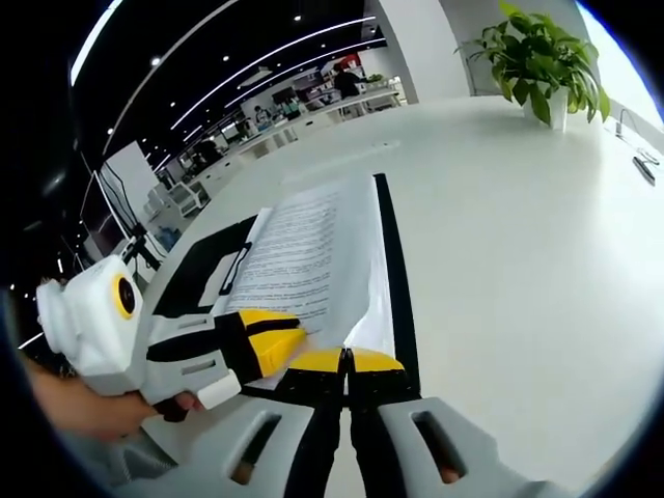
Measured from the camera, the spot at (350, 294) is 17.4 centimeters away.
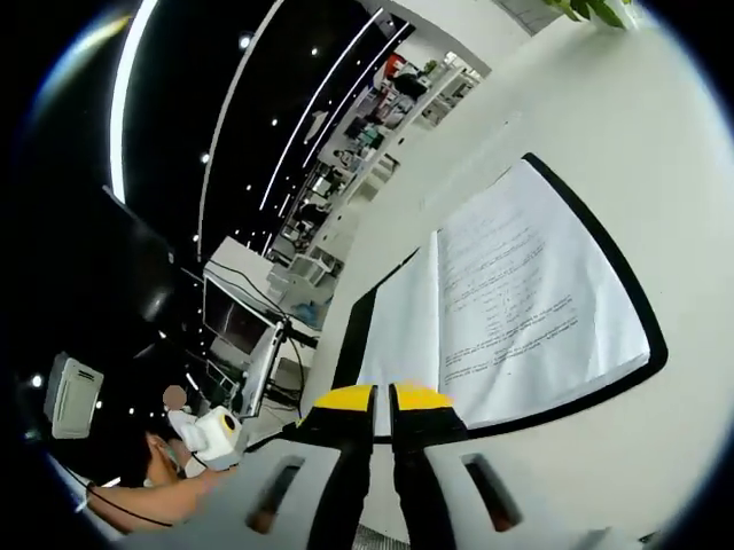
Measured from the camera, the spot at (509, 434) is 13.4 centimeters away.
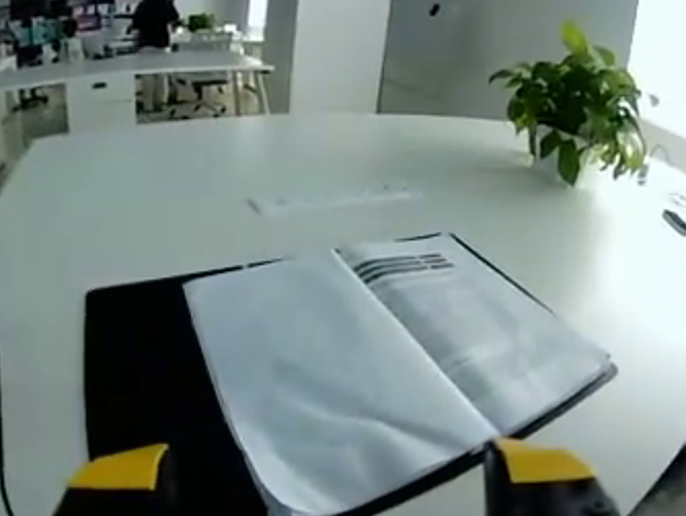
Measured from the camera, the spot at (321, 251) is 53.0 centimeters away.
